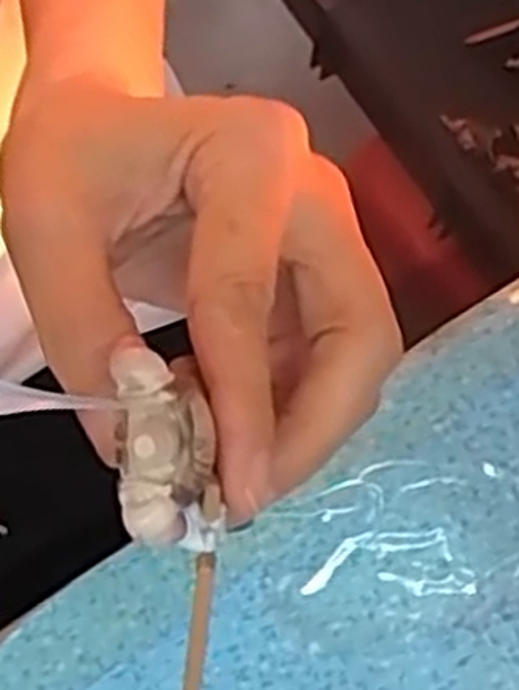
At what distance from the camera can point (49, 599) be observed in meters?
0.317

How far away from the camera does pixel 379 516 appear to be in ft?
1.059

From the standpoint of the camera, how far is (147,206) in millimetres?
229

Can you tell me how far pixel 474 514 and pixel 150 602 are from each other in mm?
98

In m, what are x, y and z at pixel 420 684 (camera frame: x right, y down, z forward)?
(0.045, 0.095, 0.311)

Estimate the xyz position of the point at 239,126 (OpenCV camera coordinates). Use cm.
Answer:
(-0.4, -4.4, 22.1)

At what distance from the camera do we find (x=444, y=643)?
314 millimetres

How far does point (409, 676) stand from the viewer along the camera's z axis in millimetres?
312

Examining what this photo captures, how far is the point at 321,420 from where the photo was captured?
0.695 ft

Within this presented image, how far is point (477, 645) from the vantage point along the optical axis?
31.3 cm

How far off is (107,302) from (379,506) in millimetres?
138

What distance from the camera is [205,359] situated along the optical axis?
8.04 inches

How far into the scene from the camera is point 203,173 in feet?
0.725

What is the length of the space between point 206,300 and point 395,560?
0.462ft

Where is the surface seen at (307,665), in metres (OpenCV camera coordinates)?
(0.014, 0.091, 0.313)
